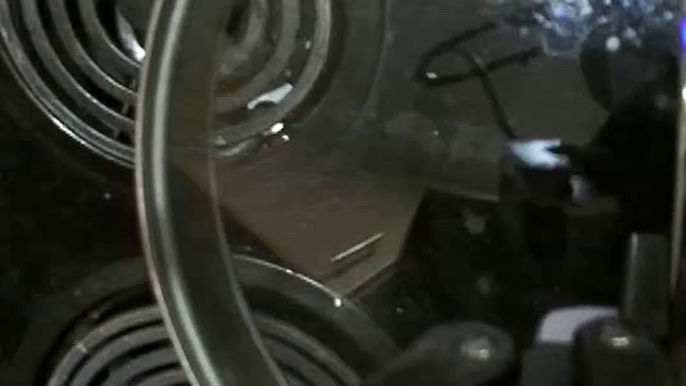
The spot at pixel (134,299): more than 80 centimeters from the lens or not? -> No
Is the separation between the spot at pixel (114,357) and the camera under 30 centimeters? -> No
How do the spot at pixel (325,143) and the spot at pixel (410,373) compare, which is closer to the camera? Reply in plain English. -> The spot at pixel (410,373) sits closer.
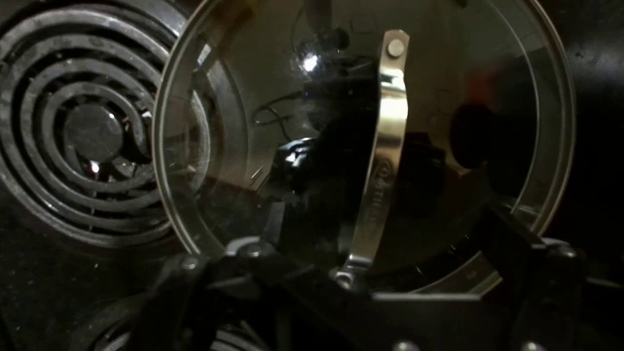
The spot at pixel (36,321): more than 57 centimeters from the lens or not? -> No
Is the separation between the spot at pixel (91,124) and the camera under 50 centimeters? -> Yes
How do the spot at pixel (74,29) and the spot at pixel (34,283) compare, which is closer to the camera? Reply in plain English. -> The spot at pixel (74,29) sits closer.
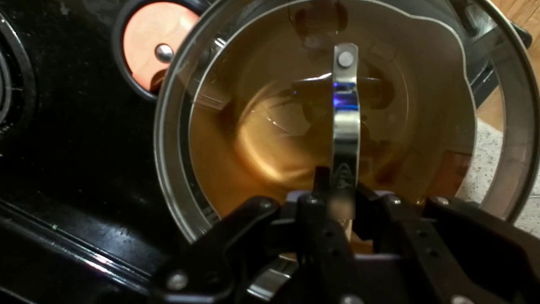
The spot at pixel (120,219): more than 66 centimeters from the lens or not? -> No
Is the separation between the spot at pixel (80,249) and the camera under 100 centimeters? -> Yes
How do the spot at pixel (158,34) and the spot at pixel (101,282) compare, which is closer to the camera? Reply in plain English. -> The spot at pixel (158,34) sits closer.
